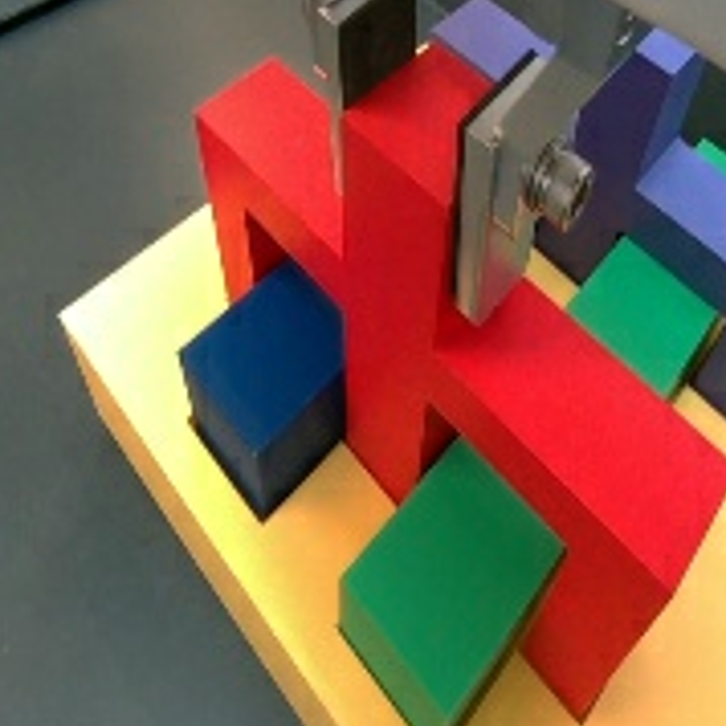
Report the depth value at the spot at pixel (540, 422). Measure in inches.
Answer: 5.3 inches
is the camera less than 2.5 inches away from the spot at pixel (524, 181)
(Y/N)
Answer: N
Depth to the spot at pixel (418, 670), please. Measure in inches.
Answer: 6.0 inches
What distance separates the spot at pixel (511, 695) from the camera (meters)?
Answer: 0.175 meters
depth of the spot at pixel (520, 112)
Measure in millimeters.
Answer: 107 millimeters
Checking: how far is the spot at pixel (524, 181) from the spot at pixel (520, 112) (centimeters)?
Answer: 0.9 centimeters
